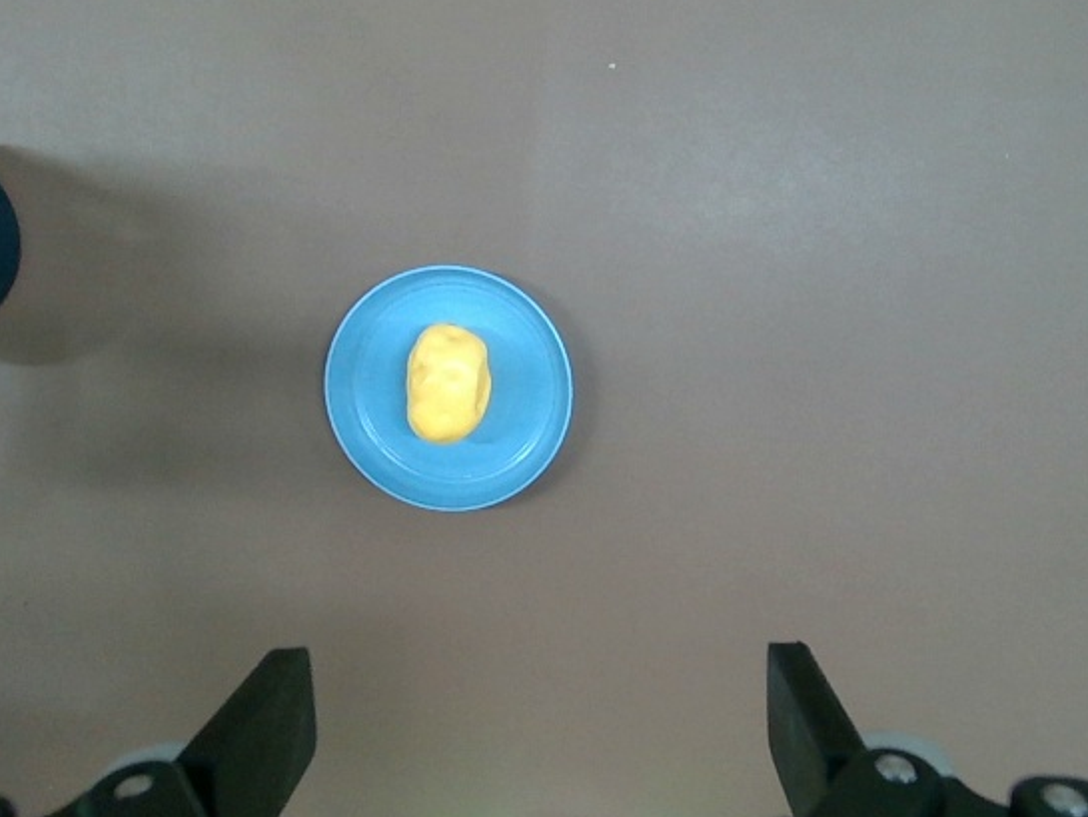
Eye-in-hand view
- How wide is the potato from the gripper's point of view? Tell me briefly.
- 0.066 m, roughly.
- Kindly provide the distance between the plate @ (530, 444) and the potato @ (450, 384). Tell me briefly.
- Just about 0.090 m.
